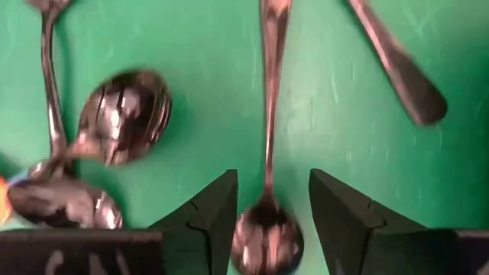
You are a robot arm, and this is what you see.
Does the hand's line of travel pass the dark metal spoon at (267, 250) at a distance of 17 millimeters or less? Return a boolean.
False

